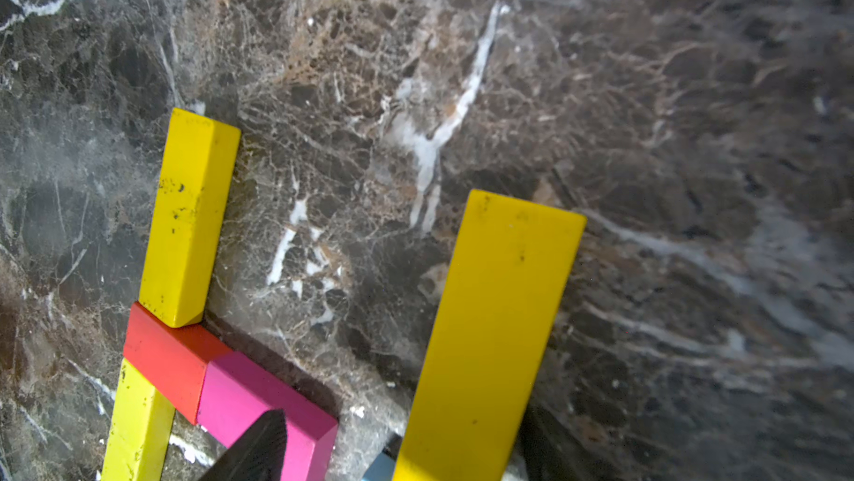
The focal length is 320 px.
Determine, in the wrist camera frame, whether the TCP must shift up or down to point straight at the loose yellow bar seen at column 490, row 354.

up

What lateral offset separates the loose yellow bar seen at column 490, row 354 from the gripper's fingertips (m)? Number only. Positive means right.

0.024

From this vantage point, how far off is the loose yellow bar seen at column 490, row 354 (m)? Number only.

0.087

